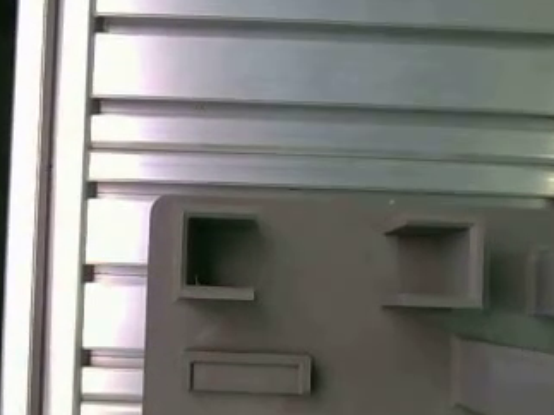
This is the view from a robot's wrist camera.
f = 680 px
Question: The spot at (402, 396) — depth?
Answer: 12.3 in

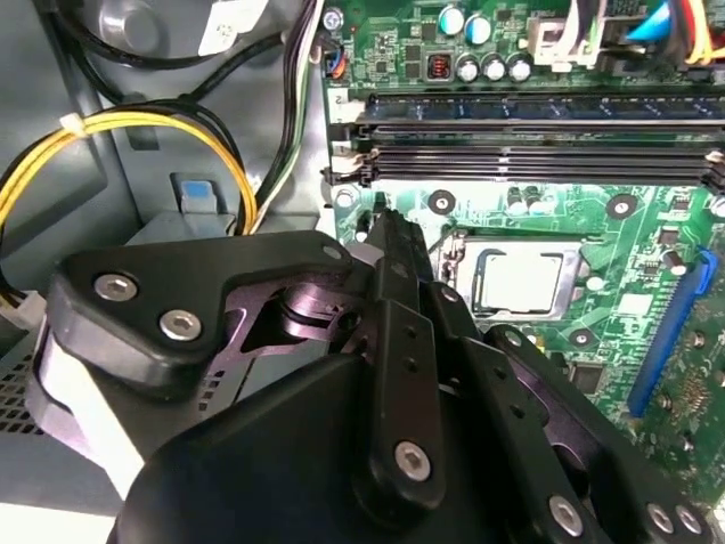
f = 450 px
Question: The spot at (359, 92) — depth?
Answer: 7.0 in

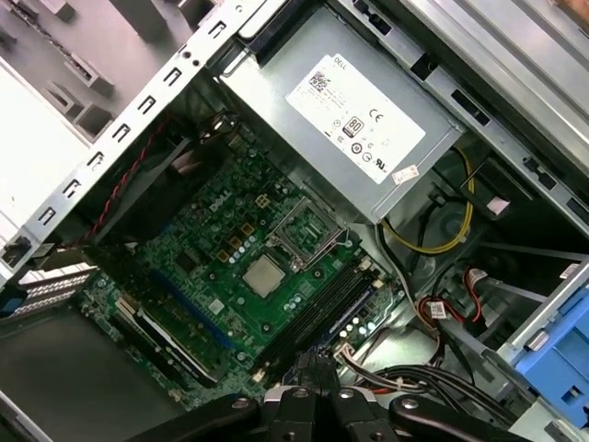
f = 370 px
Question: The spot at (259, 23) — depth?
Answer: 8.3 in

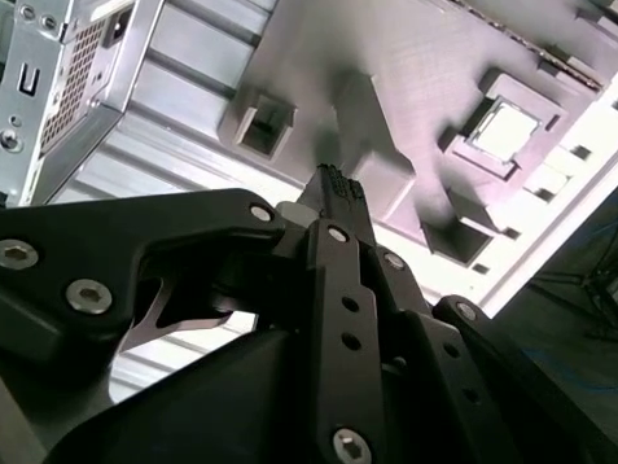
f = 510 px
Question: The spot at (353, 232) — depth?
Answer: 5.2 in

